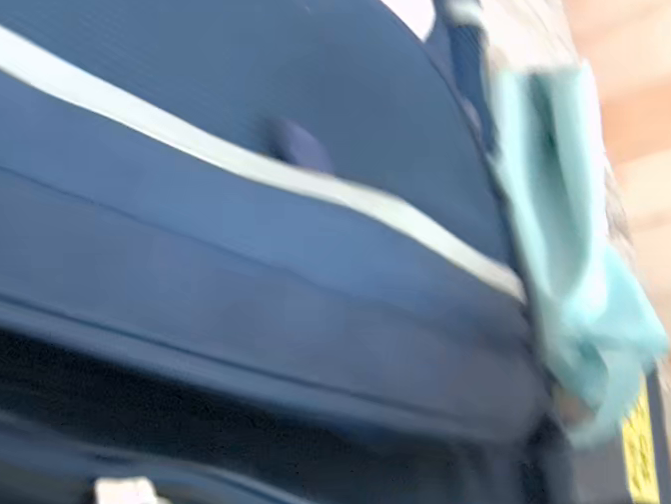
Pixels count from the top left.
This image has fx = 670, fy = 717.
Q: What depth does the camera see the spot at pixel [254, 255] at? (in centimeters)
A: 14.0 cm
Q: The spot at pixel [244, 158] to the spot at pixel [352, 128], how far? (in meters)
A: 0.052 m
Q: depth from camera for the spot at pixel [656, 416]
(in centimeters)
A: 54.8 cm
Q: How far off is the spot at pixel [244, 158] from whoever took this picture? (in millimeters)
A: 146 mm
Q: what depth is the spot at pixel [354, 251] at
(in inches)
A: 6.6 in
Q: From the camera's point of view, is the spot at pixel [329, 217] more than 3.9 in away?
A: yes
